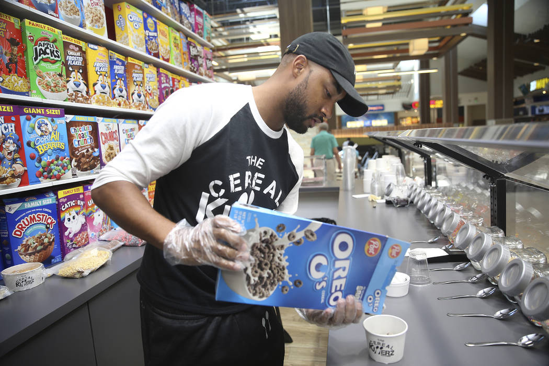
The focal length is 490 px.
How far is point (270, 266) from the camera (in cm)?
80.7
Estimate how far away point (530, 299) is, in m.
0.919
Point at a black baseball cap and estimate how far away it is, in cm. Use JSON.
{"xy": [334, 64], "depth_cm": 97.0}
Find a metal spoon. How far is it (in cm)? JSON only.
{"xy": [521, 342], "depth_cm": 90.6}
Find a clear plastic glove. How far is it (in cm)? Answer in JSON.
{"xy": [207, 243], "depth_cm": 77.8}
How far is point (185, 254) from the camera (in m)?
0.801
